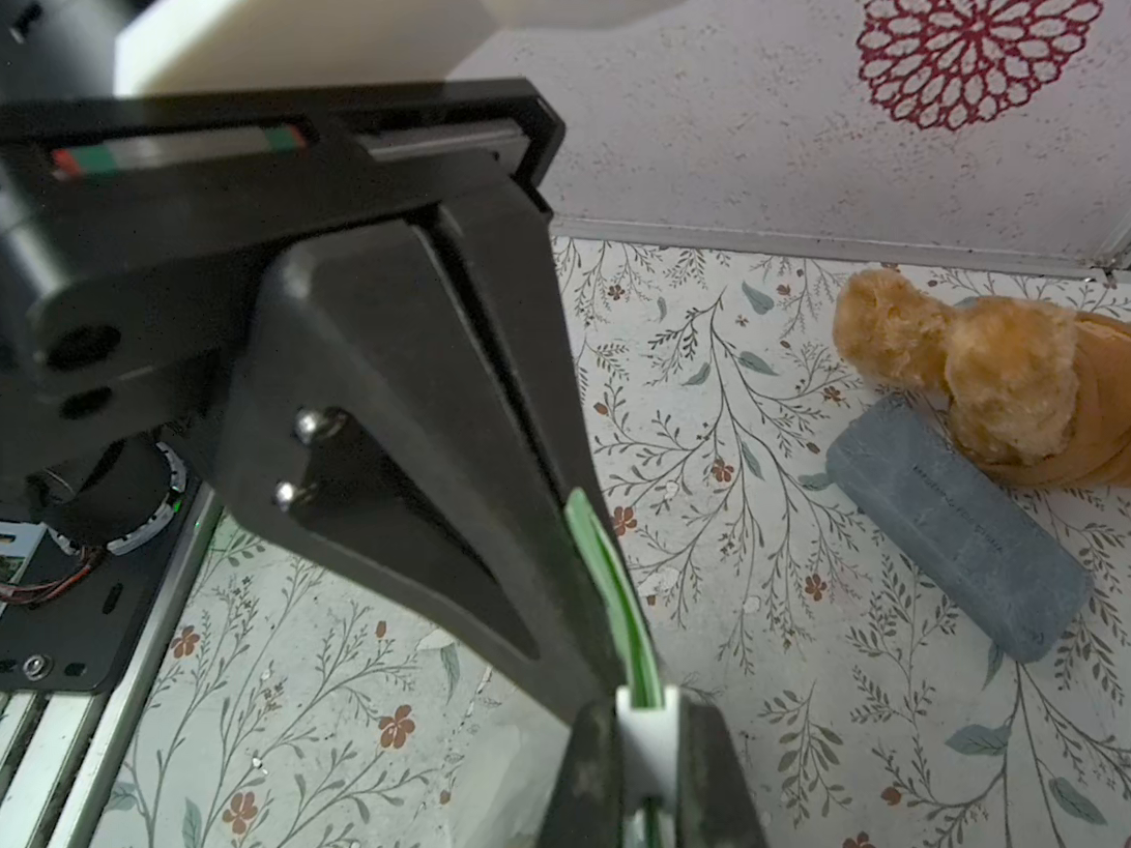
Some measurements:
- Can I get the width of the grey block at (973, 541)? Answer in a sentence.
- The width of the grey block at (973, 541) is 7.2 cm.
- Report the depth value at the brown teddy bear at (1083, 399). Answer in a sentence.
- The brown teddy bear at (1083, 399) lies at roughly 40.3 cm from the camera.
